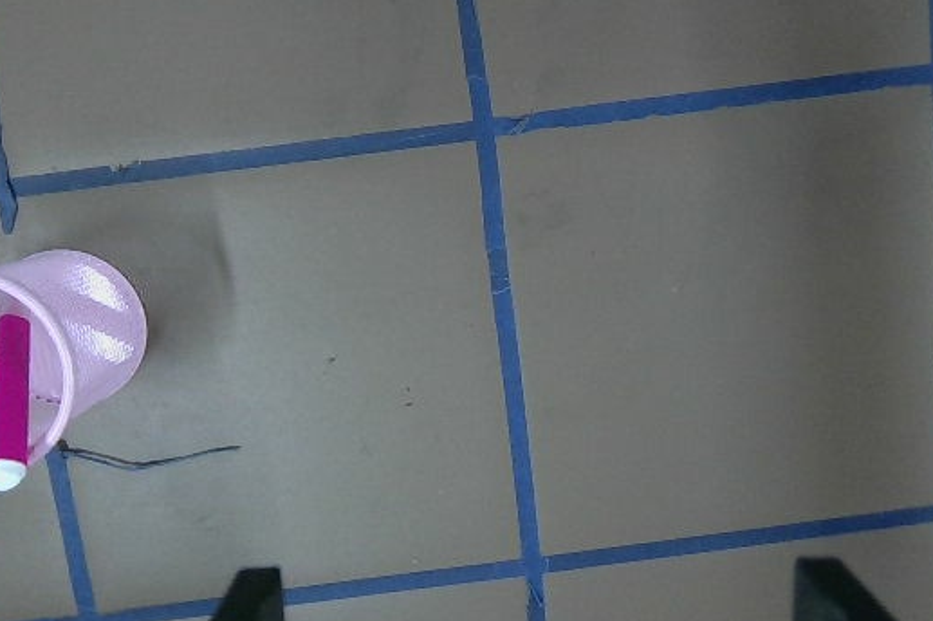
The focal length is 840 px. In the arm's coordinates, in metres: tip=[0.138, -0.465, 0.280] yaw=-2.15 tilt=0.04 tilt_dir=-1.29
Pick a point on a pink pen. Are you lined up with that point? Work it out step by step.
Pink pen: pixel (8, 423)
Where the gripper would land: (481, 345)
Error right in the image ~ -0.200 m
Error up in the image ~ -0.011 m
Image right, in the arm's axes = (cos(yaw), sin(yaw)) = (cos(-2.15), sin(-2.15)) = (-0.547, -0.837)
Image up, in the arm's axes = (-sin(yaw), cos(yaw)) = (0.837, -0.547)
Move = error right * image right + error up * image up = -0.200 * (-0.547, -0.837) + (-0.011) * (0.837, -0.547) = (0.100, 0.173) m
Target = tip + move = (0.138, -0.465) + (0.100, 0.173) = (0.238, -0.292) m
Distance to move = sqrt(0.100**2 + 0.173**2) = 0.200 m
Lined up (within 0.02 m)? 0.200 >= 0.02, so no
